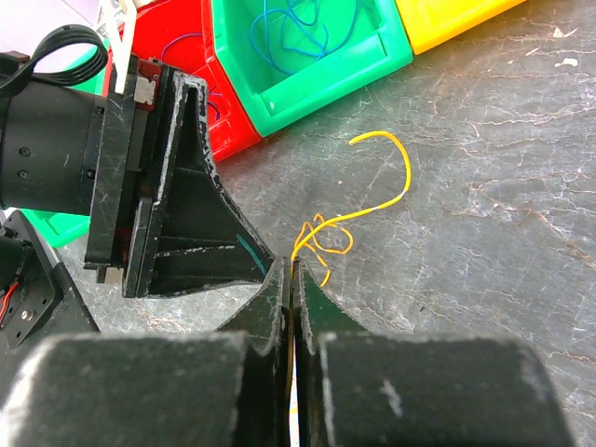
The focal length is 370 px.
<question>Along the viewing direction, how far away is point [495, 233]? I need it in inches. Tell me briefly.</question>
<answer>From where the picture was taken, point [495, 233] is about 7.8 inches away.</answer>
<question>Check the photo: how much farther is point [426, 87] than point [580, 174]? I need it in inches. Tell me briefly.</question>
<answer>The depth of point [426, 87] exceeds that of point [580, 174] by 2.6 inches.</answer>
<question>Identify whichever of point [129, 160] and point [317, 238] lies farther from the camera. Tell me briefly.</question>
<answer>In this photo, of point [129, 160] and point [317, 238], the more distant one is point [317, 238].</answer>
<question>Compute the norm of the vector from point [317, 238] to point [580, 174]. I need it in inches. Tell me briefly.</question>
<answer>From point [317, 238] to point [580, 174] it is 6.0 inches.</answer>
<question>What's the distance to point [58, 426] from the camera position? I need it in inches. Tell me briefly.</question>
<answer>Looking through the camera, point [58, 426] is about 1.2 inches away.</answer>
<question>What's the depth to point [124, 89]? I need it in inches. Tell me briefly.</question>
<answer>Point [124, 89] sits 5.2 inches from the camera.</answer>
